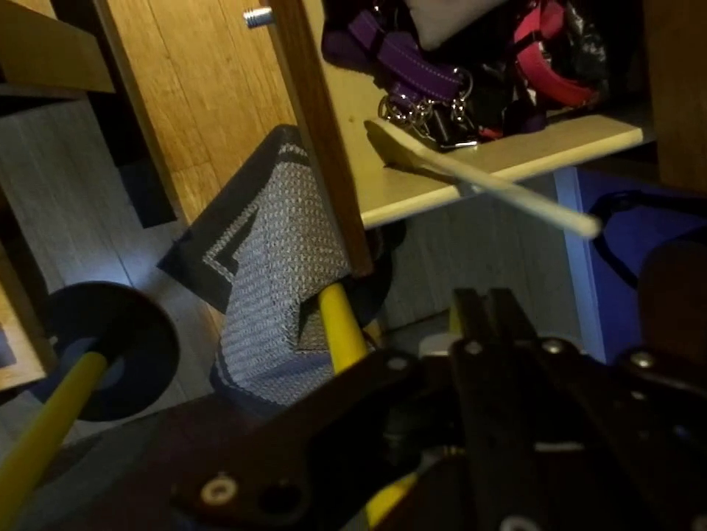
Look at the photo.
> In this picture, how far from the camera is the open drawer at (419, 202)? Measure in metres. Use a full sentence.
Seen from the camera, the open drawer at (419, 202) lies at a depth of 0.378 meters.
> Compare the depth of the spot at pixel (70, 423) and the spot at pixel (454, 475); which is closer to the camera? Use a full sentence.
Of the two, the spot at pixel (70, 423) and the spot at pixel (454, 475), the one nearest the camera is the spot at pixel (454, 475).
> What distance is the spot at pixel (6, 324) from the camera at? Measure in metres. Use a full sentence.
In camera coordinates, the spot at pixel (6, 324) has a depth of 0.460 meters.
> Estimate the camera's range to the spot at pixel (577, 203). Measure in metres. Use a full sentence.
From the viewpoint of this photo, the spot at pixel (577, 203) is 1.246 meters away.
